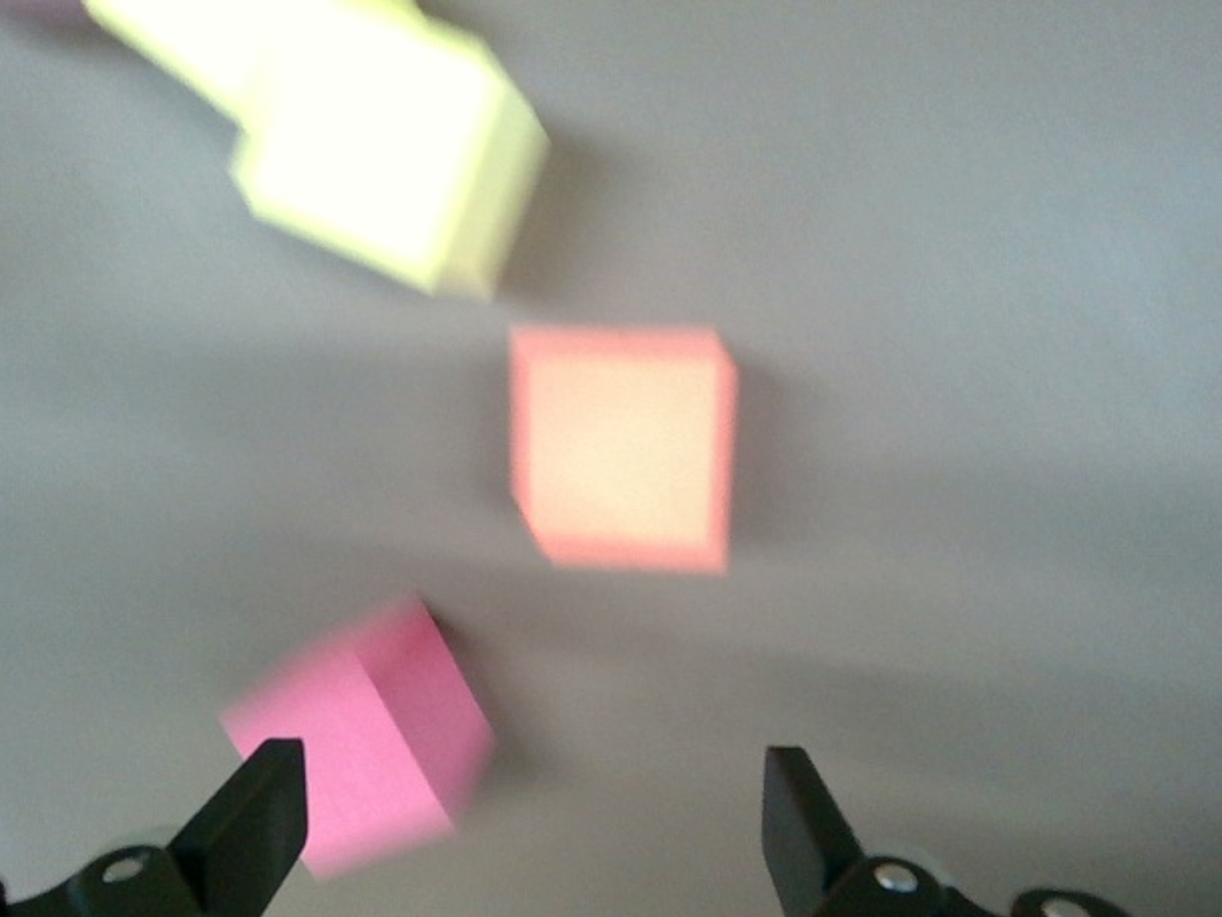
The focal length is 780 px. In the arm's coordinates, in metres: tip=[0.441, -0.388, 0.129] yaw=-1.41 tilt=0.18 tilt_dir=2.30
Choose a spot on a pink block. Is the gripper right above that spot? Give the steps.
Pink block: pixel (384, 712)
Spot straight below the gripper: (611, 589)
Error right in the image ≈ -0.068 m
Error up in the image ≈ -0.025 m
Image right, in the arm's axes = (cos(yaw), sin(yaw)) = (cos(-1.41), sin(-1.41)) = (0.160, -0.987)
Image up, in the arm's axes = (-sin(yaw), cos(yaw)) = (0.987, 0.160)
Move = error right × image right + error up × image up = -0.068 × (0.160, -0.987) + (-0.025) × (0.987, 0.160) = (-0.036, 0.063) m
New position = tip + move = (0.441, -0.388) + (-0.036, 0.063) = (0.405, -0.325) m
Length of the move = √((-0.036)² + 0.063²) = 0.073 m
Lined up (within 0.02 m)? 0.073 ≥ 0.02, so no
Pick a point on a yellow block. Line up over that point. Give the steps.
Yellow block: pixel (392, 149)
Spot straight below the gripper: (611, 589)
Error right in the image ≈ -0.051 m
Error up in the image ≈ 0.145 m
Image right, in the arm's axes = (cos(yaw), sin(yaw)) = (cos(-1.41), sin(-1.41)) = (0.160, -0.987)
Image up, in the arm's axes = (-sin(yaw), cos(yaw)) = (0.987, 0.160)
Move = error right × image right + error up × image up = -0.051 × (0.160, -0.987) + 0.145 × (0.987, 0.160) = (0.135, 0.074) m
New position = tip + move = (0.441, -0.388) + (0.135, 0.074) = (0.576, -0.314) m
Length of the move = √(0.135² + 0.074²) = 0.154 m
Lined up to begin with (within 0.02 m)? 0.154 ≥ 0.02, so no
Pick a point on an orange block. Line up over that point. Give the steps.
Orange block: pixel (622, 413)
Spot straight below the gripper: (611, 589)
Error right in the image ≈ 0.011 m
Error up in the image ≈ 0.072 m
Image right, in the arm's axes = (cos(yaw), sin(yaw)) = (cos(-1.41), sin(-1.41)) = (0.160, -0.987)
Image up, in the arm's axes = (-sin(yaw), cos(yaw)) = (0.987, 0.160)
Move = error right × image right + error up × image up = 0.011 × (0.160, -0.987) + 0.072 × (0.987, 0.160) = (0.073, 0.001) m
New position = tip + move = (0.441, -0.388) + (0.073, 0.001) = (0.514, -0.387) m
Length of the move = √(0.073² + 0.001²) = 0.073 m
Lined up to begin with (within 0.02 m)? 0.073 ≥ 0.02, so no
